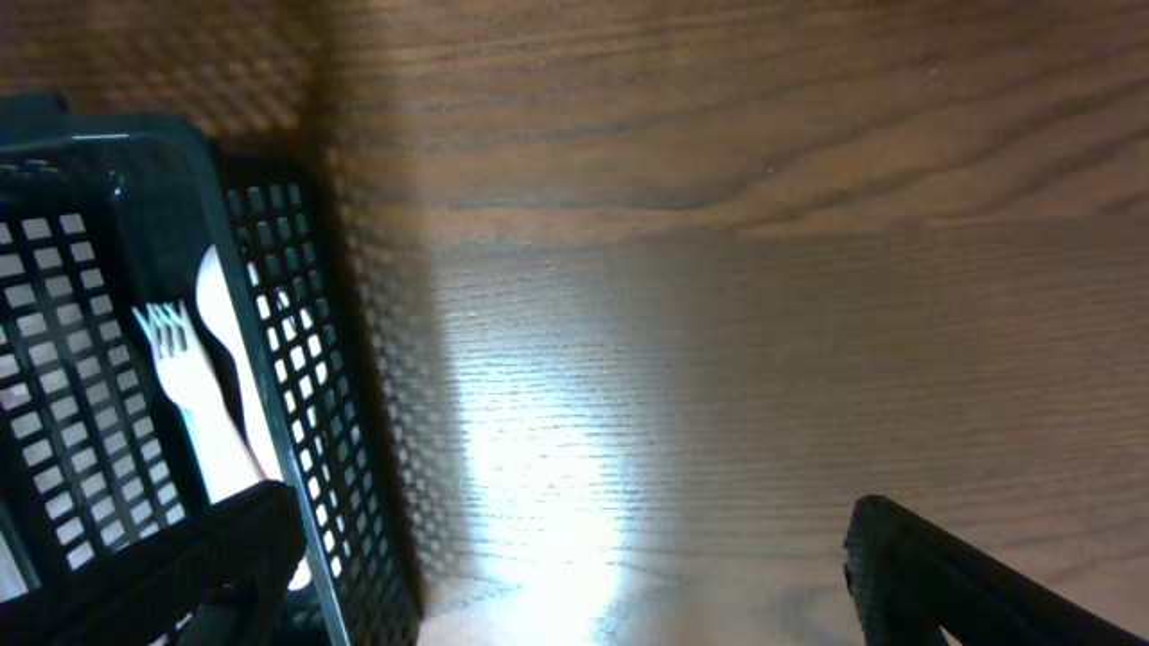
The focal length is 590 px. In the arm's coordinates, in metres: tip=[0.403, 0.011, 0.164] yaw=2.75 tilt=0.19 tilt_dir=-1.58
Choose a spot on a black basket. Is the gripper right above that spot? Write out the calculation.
Black basket: at (126, 196)
Spot straight below the gripper: (598, 300)
Gap right in the picture ~ -0.215 m
Gap up in the picture ~ 0.044 m
Picture right, in the arm's axes = (cos(yaw), sin(yaw)) = (cos(2.75), sin(2.75)) = (-0.924, 0.382)
Picture up, in the arm's axes = (-sin(yaw), cos(yaw)) = (-0.382, -0.924)
Move = gap right * picture right + gap up * picture up = -0.215 * (-0.924, 0.382) + 0.044 * (-0.382, -0.924) = (0.182, -0.123) m
Target = tip + move = (0.403, 0.011) + (0.182, -0.123) = (0.585, -0.112) m
Length of the move = sqrt(0.182**2 + (-0.123)**2) = 0.220 m
Lined up (within 0.02 m)? 0.220 >= 0.02, so no
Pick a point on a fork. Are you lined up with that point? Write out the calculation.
Fork: at (185, 374)
Spot straight below the gripper: (598, 300)
Gap right in the picture ~ -0.193 m
Gap up in the picture ~ -0.038 m
Picture right, in the arm's axes = (cos(yaw), sin(yaw)) = (cos(2.75), sin(2.75)) = (-0.924, 0.382)
Picture up, in the arm's axes = (-sin(yaw), cos(yaw)) = (-0.382, -0.924)
Move = gap right * picture right + gap up * picture up = -0.193 * (-0.924, 0.382) + (-0.038) * (-0.382, -0.924) = (0.193, -0.039) m
Target = tip + move = (0.403, 0.011) + (0.193, -0.039) = (0.596, -0.028) m
Length of the move = sqrt(0.193**2 + (-0.039)**2) = 0.197 m
Lined up (within 0.02 m)? 0.197 >= 0.02, so no
